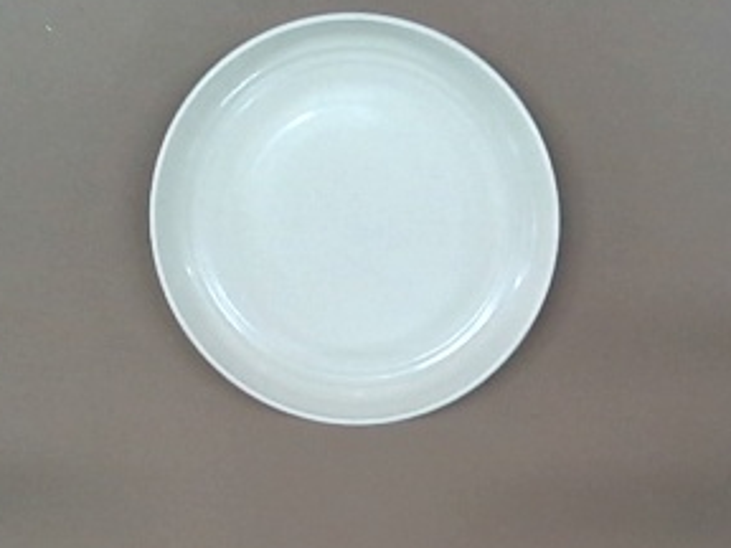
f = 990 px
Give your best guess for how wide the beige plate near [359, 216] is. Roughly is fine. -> About 20 cm across.
